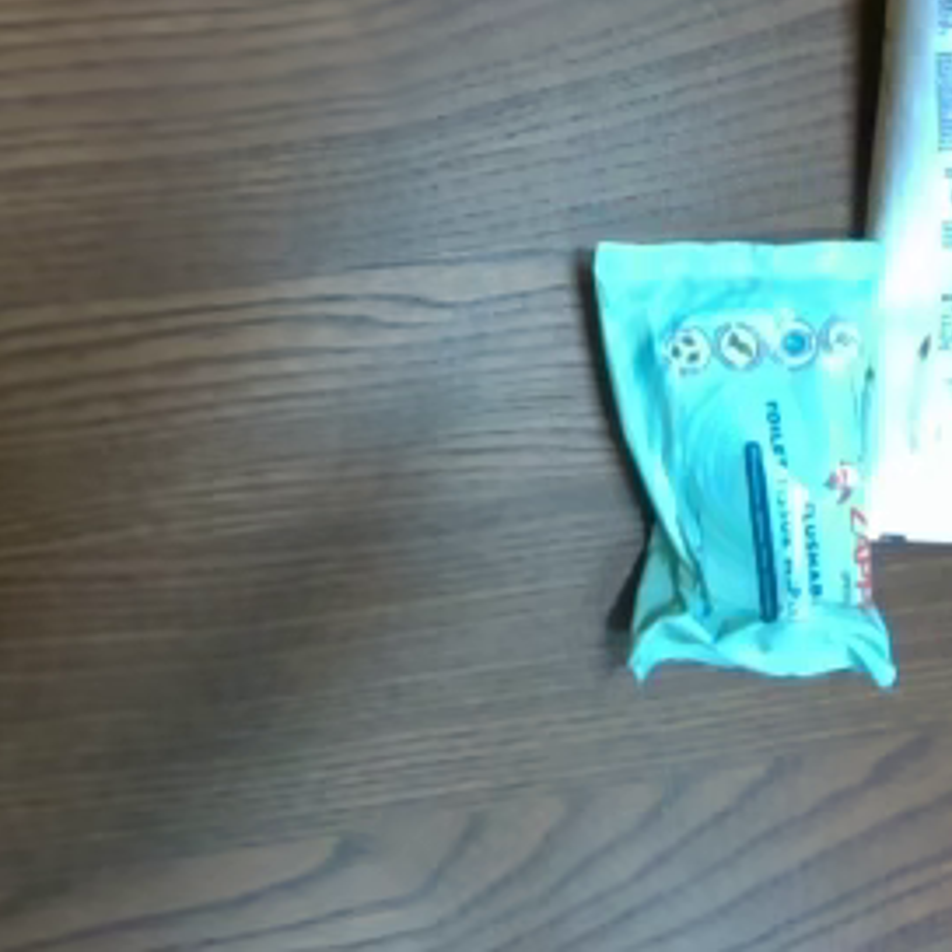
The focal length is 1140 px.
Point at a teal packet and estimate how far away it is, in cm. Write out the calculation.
Pixel: (736, 320)
Endpoints: (737, 245), (751, 668)
Size in the image = √((751 - 737)² + (668 - 245)²) = 423 px
True size ≈ 12.0 cm
Distance from the camera = focal length × true size / size in the image = 1140 × 12.0 / 423 = 32.3 cm
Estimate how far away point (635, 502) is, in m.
0.34
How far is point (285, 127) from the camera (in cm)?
33.3
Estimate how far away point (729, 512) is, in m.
0.32
